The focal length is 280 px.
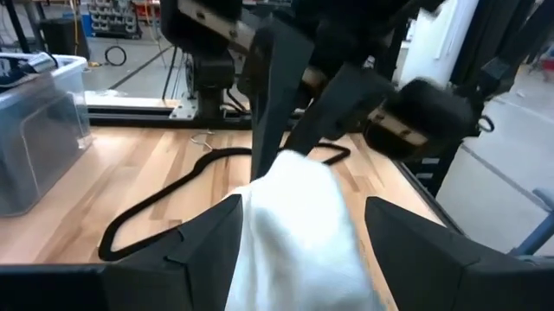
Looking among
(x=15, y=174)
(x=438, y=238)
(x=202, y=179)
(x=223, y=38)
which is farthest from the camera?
(x=202, y=179)

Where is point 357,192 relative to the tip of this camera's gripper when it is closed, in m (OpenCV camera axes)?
(0.120, 0.038, 0.360)

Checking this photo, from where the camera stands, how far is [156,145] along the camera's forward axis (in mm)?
553

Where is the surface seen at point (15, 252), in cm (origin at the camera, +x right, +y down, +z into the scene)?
(-30.7, 11.0, 32.3)

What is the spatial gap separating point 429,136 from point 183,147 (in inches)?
18.92

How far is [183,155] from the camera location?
52.8cm

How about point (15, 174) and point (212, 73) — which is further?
point (212, 73)

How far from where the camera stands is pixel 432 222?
8.2 centimetres

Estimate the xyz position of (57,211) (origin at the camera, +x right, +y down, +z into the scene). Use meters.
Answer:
(-0.305, 0.073, 0.380)

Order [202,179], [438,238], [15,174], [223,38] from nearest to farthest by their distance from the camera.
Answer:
1. [438,238]
2. [223,38]
3. [15,174]
4. [202,179]

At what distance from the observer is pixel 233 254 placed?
0.09m

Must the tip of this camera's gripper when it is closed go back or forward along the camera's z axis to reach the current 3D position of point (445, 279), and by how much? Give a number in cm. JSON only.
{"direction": "back", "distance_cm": 4.6}

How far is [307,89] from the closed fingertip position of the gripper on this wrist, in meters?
0.09

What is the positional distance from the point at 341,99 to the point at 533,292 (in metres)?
0.12

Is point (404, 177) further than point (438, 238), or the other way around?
point (404, 177)

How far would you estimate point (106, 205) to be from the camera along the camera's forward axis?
400 mm

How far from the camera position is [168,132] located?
606 mm

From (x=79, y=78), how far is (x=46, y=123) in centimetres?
10.4

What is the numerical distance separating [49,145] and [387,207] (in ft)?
1.56

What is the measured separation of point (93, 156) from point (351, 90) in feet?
1.67

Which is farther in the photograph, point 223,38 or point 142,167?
point 142,167

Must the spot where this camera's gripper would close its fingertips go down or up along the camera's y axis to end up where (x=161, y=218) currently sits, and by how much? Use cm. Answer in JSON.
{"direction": "down", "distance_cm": 6.4}

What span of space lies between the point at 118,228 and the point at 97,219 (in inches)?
1.55

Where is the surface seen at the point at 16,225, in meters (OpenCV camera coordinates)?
(-0.335, 0.085, 0.354)

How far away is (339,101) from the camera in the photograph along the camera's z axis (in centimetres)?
15.5

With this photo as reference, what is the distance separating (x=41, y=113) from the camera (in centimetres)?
37.1

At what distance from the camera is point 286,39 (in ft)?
0.46
